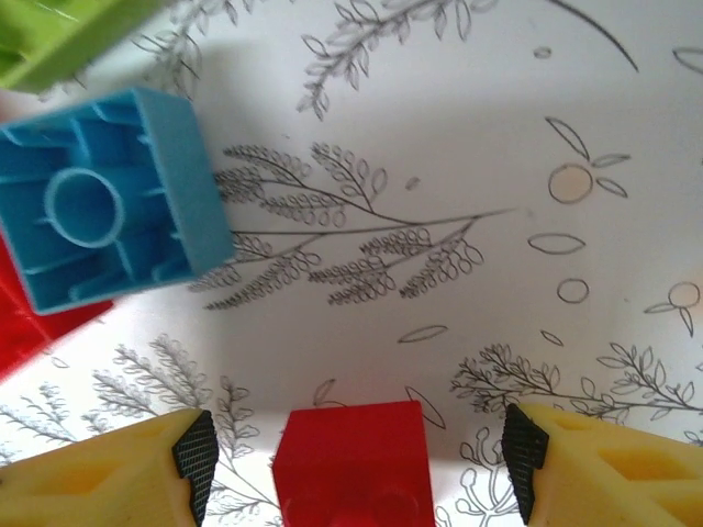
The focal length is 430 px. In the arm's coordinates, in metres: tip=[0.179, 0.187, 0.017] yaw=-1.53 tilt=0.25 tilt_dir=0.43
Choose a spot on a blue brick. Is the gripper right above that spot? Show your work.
Blue brick: at (125, 240)
Where the gripper would land: (360, 426)
Error right in the picture ≈ -0.039 m
Error up in the picture ≈ 0.044 m
Picture right, in the arm's axes = (cos(yaw), sin(yaw)) = (cos(-1.53), sin(-1.53)) = (0.041, -0.999)
Picture up, in the arm's axes = (-sin(yaw), cos(yaw)) = (0.999, 0.041)
Move = error right · picture right + error up · picture up = -0.039 · (0.041, -0.999) + 0.044 · (0.999, 0.041) = (0.042, 0.041) m
Target = tip + move = (0.179, 0.187) + (0.042, 0.041) = (0.221, 0.228) m
Length of the move = √(0.042² + 0.041²) = 0.059 m
Lined up (within 0.02 m)? 0.059 ≥ 0.02, so no
